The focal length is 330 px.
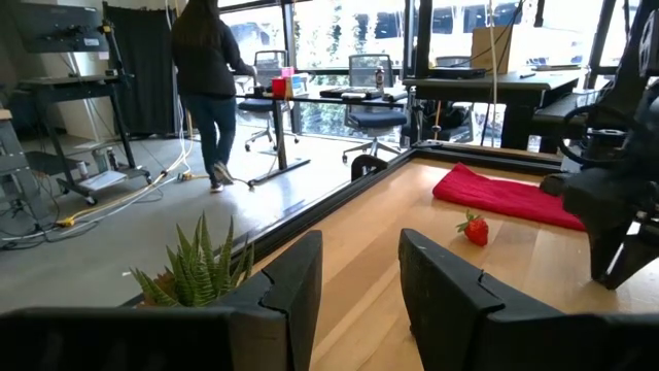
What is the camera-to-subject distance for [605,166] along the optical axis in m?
0.350

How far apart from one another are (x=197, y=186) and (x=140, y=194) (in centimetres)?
46.5

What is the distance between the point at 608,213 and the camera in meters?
0.306

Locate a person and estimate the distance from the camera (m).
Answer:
(211, 72), 2.356 m

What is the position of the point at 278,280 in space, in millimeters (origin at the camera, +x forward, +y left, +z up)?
(70, 11, -19)

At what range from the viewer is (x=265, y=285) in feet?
0.224

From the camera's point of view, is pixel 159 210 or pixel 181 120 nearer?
pixel 159 210

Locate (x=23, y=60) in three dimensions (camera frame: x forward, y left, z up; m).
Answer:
(3.157, 2.956, 1.224)

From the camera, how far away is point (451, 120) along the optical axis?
260.4cm

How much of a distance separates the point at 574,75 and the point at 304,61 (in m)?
3.097

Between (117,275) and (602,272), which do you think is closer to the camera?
(602,272)

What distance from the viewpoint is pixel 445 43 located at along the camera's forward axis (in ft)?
9.917

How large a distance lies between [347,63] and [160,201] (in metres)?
2.325

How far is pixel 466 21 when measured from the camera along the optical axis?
9.454 ft

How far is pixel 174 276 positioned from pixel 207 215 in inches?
91.91

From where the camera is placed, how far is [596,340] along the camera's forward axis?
0.117ft

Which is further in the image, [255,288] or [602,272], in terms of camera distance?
[602,272]

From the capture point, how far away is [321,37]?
12.011 feet
